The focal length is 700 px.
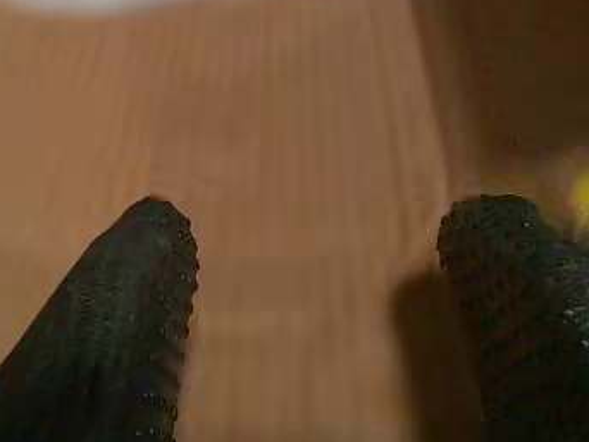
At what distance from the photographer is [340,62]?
6.21 inches

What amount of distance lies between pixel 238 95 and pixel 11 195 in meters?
0.053

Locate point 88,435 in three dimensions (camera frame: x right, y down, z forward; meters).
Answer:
(-0.018, 0.019, 0.062)

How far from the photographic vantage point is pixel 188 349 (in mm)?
106

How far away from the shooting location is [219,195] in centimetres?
13.2

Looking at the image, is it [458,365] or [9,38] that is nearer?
[458,365]

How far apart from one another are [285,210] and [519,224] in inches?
2.05

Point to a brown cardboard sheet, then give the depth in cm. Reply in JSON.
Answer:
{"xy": [55, 193], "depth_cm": 13.1}

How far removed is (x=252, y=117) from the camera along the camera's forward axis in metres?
0.148

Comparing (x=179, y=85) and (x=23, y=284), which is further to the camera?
(x=179, y=85)

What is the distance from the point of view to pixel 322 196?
130 millimetres

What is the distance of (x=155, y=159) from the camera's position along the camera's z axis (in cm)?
14.0

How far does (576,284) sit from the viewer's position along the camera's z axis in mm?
72

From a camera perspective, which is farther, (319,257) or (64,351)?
(319,257)

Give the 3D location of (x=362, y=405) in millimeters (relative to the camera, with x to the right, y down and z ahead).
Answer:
(9, 25, 98)

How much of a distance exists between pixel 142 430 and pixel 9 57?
0.394 ft

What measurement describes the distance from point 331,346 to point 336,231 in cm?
2.4

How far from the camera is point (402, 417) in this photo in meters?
0.096
